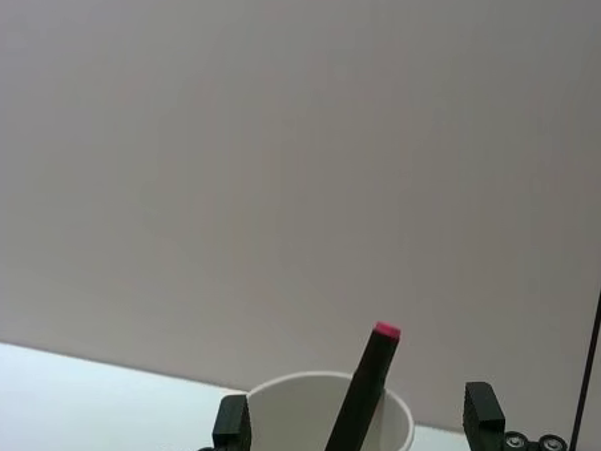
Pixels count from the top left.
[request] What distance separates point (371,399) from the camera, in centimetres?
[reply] 25.6 centimetres.
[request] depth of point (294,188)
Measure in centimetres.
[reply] 40.8 centimetres.
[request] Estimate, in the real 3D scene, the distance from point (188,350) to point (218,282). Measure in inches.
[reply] 3.1 inches.
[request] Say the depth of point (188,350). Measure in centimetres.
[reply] 48.1 centimetres.
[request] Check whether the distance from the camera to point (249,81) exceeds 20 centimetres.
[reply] Yep.
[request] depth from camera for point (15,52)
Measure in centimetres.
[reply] 46.9 centimetres.
